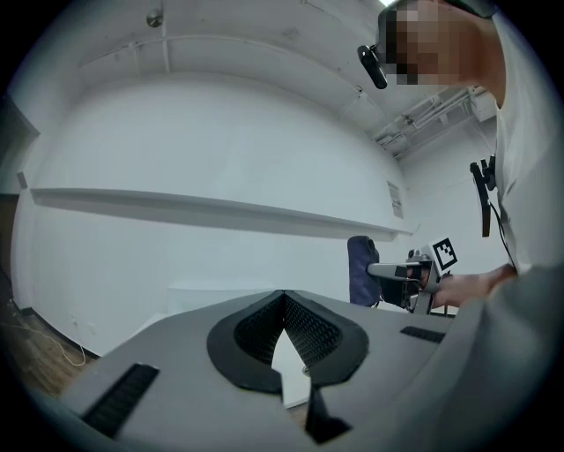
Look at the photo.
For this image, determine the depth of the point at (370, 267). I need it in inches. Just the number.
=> 9.0
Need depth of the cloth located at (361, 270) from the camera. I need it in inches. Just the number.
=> 9.2
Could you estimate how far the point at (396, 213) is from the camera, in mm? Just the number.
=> 1620
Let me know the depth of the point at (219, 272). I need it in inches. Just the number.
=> 33.4
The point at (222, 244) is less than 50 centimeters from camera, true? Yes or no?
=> no
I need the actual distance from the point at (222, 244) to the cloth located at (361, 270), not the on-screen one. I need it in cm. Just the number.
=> 88.6
